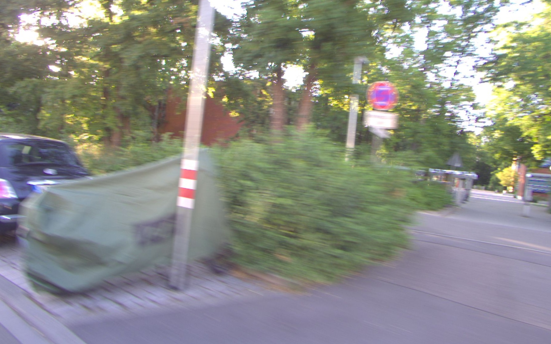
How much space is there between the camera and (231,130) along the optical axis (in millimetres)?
29729

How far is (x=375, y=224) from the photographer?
4920 millimetres

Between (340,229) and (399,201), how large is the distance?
1818 millimetres

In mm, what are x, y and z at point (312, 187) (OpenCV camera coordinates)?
(567, 222, 4682)

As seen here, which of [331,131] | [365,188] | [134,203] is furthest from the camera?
[331,131]

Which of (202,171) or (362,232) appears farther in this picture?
(362,232)

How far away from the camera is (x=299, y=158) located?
5.05m

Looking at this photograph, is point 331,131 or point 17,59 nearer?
point 17,59

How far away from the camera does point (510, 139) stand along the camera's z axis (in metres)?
31.1

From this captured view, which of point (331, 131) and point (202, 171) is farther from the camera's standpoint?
point (331, 131)

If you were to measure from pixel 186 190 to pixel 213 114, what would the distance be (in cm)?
2893

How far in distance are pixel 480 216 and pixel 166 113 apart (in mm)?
31542

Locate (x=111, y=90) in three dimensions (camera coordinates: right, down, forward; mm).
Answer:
(-5400, -2567, 10498)

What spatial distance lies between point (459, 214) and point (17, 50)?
20792mm

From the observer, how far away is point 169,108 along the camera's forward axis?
35.3 metres

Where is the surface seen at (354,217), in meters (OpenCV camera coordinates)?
(1.22, 0.67, 4.73)

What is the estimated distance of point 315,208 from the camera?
4.23 meters

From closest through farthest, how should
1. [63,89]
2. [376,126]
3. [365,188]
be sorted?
[365,188] → [376,126] → [63,89]

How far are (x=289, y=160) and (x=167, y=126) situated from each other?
3308 centimetres

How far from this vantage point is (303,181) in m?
4.52

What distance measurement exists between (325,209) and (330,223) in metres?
0.35

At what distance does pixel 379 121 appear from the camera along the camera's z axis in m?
6.66

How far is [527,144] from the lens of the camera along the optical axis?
3155 cm
